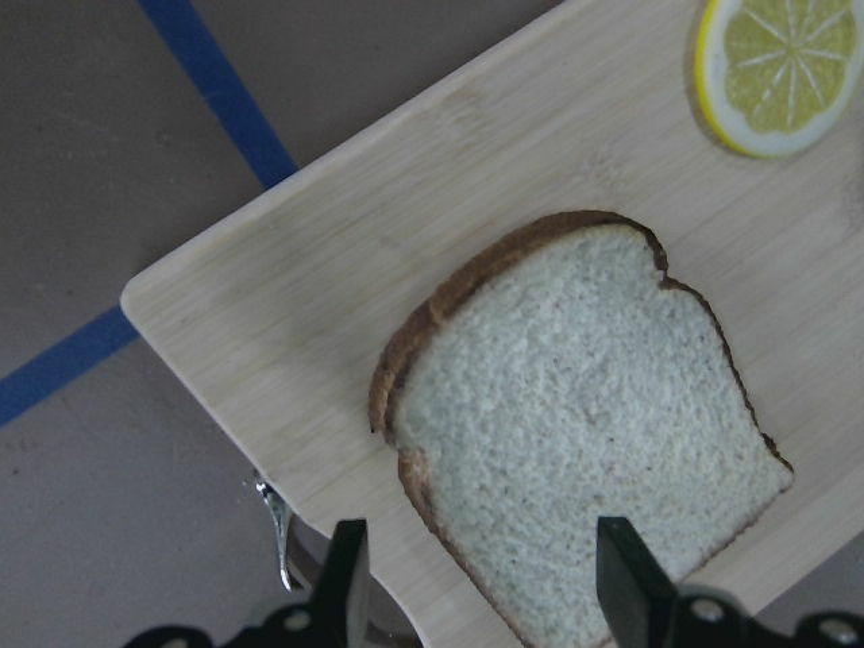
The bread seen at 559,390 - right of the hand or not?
yep
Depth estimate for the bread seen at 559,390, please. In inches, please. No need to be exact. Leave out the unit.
7
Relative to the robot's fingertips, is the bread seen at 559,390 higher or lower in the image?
higher
